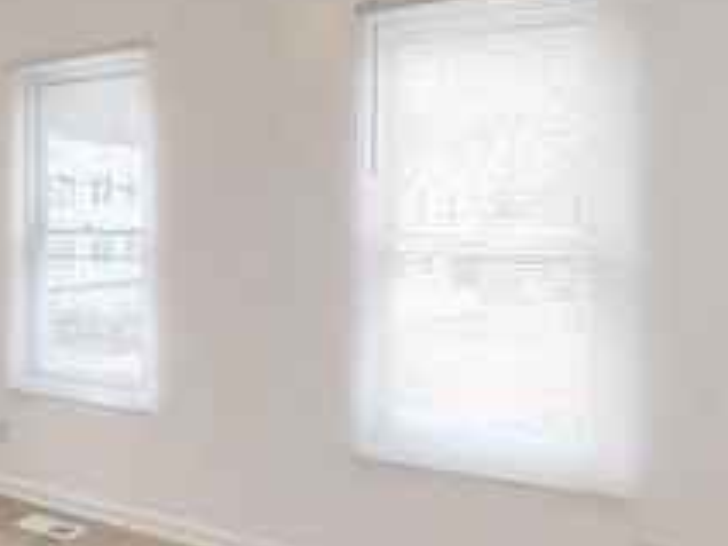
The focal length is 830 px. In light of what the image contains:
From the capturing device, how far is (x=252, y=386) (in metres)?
3.36

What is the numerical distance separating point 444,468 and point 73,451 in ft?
5.52

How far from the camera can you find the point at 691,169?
288 centimetres

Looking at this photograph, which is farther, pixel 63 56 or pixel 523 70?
pixel 63 56

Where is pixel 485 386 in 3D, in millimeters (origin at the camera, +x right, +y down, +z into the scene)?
(361, 388, 3086)

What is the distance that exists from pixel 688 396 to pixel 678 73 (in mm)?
959

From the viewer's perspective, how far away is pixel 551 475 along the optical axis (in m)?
3.01

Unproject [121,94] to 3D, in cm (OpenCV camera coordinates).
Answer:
(-111, -82, 369)

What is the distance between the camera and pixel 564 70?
2970 mm

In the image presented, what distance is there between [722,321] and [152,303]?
1993 mm

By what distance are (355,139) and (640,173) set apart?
2.95 ft

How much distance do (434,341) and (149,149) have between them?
142 cm

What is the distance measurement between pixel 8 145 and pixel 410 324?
213 cm

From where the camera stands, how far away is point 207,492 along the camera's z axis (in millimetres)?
3433

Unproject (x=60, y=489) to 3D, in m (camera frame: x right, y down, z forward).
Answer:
(-1.42, 1.03, 3.69)

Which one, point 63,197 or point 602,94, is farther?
point 63,197

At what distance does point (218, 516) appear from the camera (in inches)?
134

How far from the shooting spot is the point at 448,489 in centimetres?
312

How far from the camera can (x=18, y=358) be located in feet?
12.5

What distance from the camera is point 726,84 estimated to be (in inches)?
112
